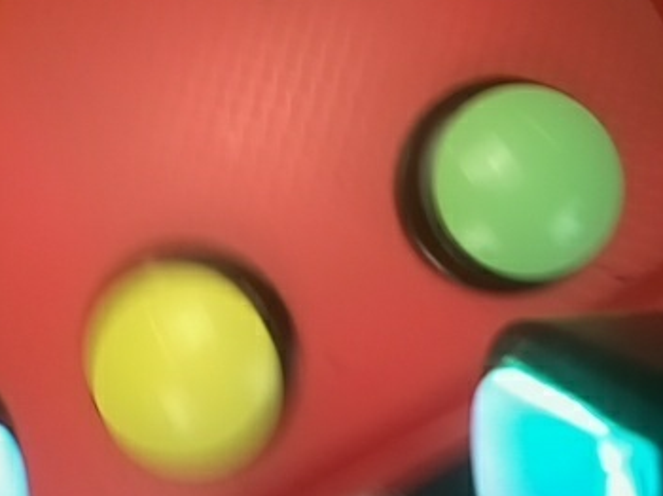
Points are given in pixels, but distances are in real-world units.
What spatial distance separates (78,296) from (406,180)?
145 mm

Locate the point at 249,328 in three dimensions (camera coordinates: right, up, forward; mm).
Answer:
(-30, -29, 228)

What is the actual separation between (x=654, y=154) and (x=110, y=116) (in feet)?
0.766

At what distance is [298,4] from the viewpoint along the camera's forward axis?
26.2 centimetres

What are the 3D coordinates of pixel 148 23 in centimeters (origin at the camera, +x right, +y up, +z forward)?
(-7.8, 9.7, 25.7)

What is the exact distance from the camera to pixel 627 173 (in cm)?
27.4

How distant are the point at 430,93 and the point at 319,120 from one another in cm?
4.9

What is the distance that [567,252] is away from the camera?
240mm

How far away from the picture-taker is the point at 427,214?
0.246 m

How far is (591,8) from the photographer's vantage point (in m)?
0.273

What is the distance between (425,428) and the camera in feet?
0.860

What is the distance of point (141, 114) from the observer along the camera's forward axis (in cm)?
25.7

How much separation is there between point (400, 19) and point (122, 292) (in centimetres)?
16.2

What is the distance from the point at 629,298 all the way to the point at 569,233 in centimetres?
5.7

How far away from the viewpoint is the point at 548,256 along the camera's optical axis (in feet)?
0.786

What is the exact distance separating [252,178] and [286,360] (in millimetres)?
77

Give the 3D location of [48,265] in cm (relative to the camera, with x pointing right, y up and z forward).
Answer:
(-12.0, -0.9, 25.6)

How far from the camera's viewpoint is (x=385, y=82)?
0.871ft
